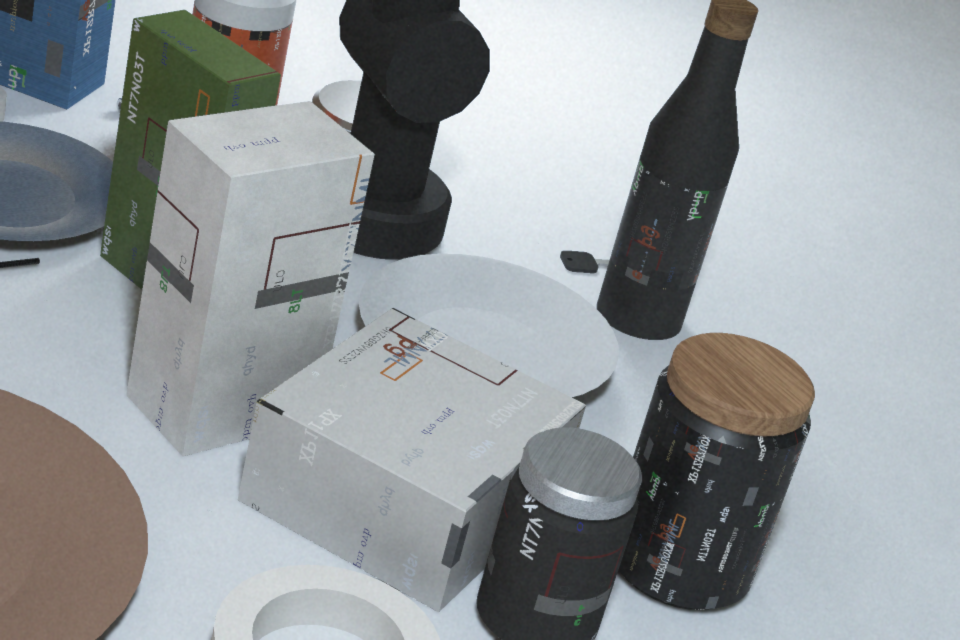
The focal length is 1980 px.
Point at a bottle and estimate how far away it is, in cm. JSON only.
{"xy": [679, 185], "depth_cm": 125.8}
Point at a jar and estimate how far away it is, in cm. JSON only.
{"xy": [715, 468], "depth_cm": 102.7}
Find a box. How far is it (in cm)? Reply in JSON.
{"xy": [243, 265], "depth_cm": 104.7}
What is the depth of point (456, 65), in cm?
127.2
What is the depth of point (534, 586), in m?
0.995
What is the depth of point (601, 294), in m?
1.331
